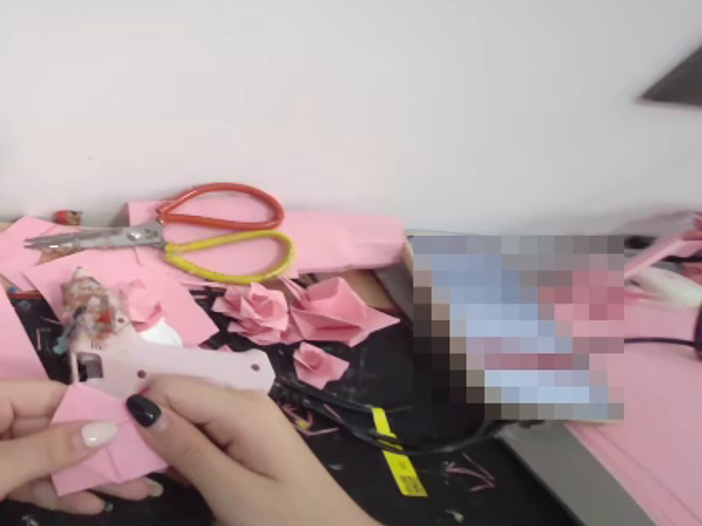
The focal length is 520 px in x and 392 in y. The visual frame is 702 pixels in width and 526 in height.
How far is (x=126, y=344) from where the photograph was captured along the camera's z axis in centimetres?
31.0

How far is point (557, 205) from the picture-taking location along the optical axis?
2.075 feet

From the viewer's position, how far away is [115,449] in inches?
9.38

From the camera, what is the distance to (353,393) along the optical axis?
1.318 ft

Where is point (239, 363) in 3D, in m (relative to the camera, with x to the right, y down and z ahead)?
(-0.061, 0.078, 0.334)

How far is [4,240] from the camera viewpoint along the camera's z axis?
1.153 ft

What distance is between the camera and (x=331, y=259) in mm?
465

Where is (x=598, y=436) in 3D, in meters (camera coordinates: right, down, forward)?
(0.120, 0.122, 0.442)

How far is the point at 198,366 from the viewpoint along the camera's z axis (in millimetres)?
322

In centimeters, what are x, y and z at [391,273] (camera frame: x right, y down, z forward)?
(2.9, 1.0, 50.4)

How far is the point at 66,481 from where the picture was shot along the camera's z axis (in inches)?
9.12

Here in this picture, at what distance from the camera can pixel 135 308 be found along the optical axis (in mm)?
341
